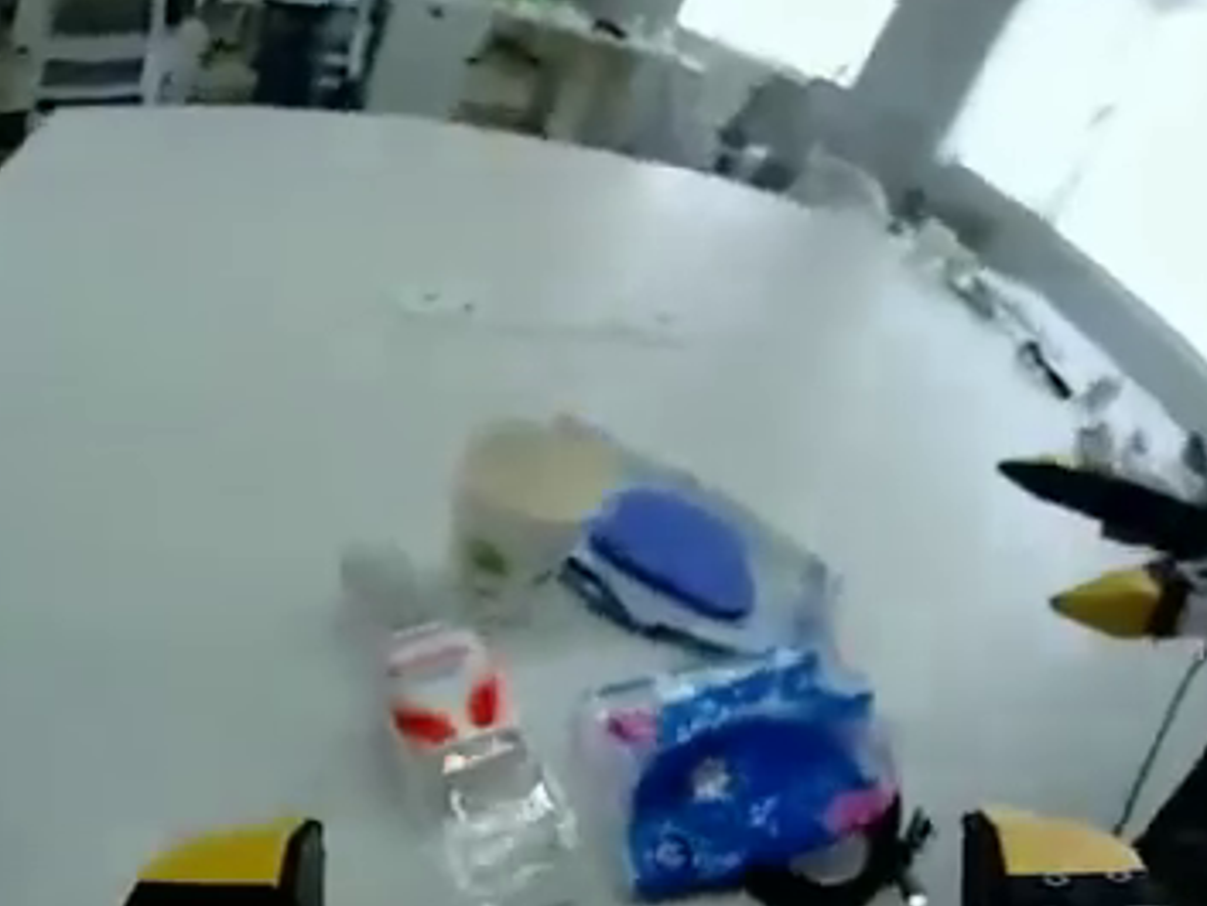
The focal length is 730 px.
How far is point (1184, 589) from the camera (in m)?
0.247
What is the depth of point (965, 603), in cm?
53.1
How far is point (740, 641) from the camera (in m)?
0.411
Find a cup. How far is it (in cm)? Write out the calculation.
Position in the image: (535, 480)
Edges: (462, 586), (566, 425)
Apparent span = sqrt((566 - 462)^2 + (586 - 425)^2) = 192 px
Actual span ≈ 9.6 cm
Depth = focal length * actual span / apparent span = 730 * 9.6 / 192 = 36.5 cm
